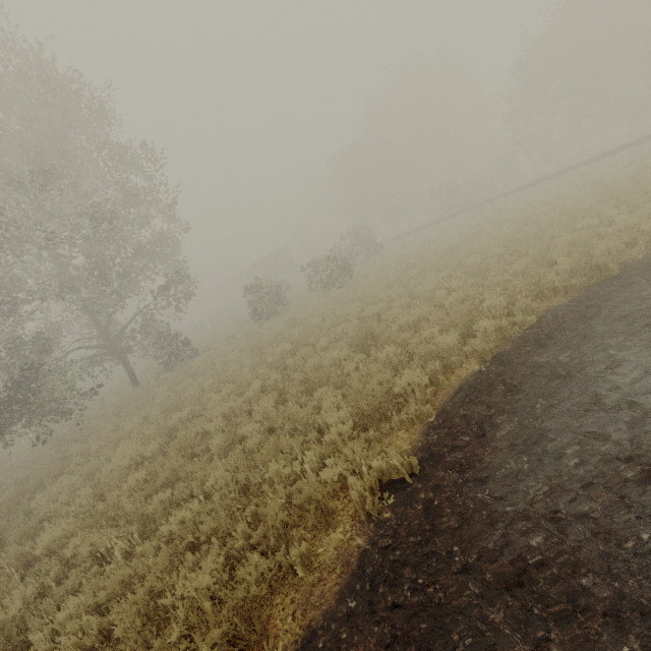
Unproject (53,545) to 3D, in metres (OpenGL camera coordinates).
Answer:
(-5.18, -4.19, -6.19)

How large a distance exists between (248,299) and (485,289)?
54.7ft

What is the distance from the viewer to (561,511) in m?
3.20

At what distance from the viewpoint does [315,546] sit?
13.2ft

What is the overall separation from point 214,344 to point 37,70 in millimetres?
15528

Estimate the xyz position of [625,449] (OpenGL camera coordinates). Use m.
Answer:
(3.22, -1.33, -3.49)

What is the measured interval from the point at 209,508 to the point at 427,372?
4320 millimetres

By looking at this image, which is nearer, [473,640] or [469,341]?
[473,640]

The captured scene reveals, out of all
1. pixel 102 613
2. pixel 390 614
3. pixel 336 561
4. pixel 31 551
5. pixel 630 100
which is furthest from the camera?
pixel 630 100

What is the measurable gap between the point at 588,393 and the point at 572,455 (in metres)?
1.20

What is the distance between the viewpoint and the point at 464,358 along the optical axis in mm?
6633

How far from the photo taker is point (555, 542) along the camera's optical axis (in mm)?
2973

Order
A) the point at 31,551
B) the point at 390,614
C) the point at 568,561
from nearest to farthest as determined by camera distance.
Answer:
1. the point at 568,561
2. the point at 390,614
3. the point at 31,551

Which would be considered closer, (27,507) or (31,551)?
(31,551)

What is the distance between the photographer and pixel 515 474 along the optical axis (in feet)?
12.4

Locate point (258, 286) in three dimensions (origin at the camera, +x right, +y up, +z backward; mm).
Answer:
(-4641, 2728, -22672)

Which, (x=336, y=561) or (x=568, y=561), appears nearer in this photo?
(x=568, y=561)

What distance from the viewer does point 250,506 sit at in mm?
5043

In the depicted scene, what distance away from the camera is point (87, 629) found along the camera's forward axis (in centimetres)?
399

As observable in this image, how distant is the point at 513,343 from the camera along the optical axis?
6.36 m

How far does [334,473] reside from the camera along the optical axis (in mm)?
4746

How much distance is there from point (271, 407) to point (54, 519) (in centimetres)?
603
